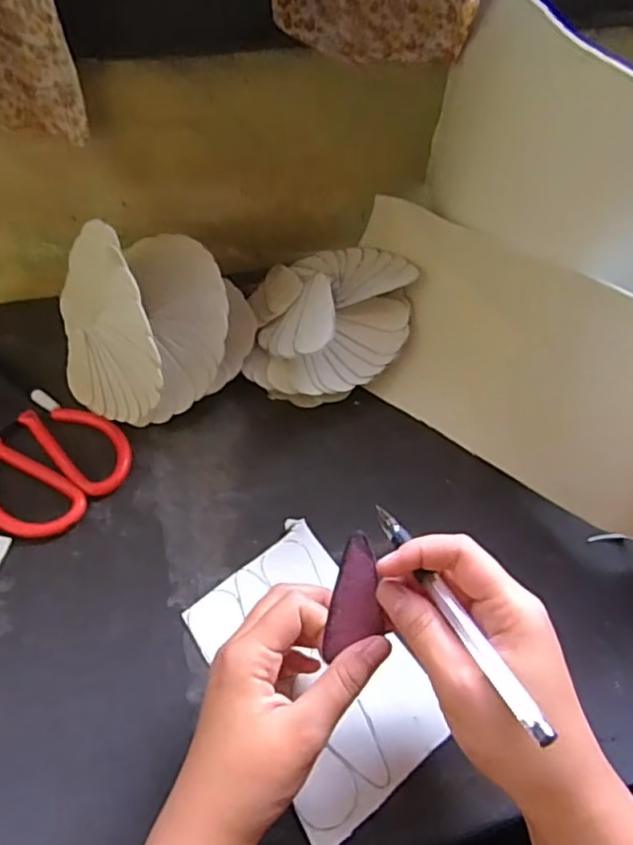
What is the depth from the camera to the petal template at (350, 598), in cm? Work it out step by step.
Opposite edges: (358, 532), (329, 664)
Real size parallel to the image plane ≈ 6.5 cm
Apparent size = √((358 − 329)² + (664 − 532)²) = 135 px
Focal length ≈ 620 px
Distance from the camera = focal length × real size ÷ apparent size = 620 × 6.5 ÷ 135 = 29.9 cm
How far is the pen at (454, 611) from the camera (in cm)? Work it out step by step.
Opposite edges: (375, 509), (550, 744)
Real size parallel to the image plane ≈ 13.4 cm
Apparent size = √((550 − 375)² + (744 − 509)²) = 293 px
Distance from the camera = focal length × real size ÷ apparent size = 620 × 13.4 ÷ 293 = 28.4 cm
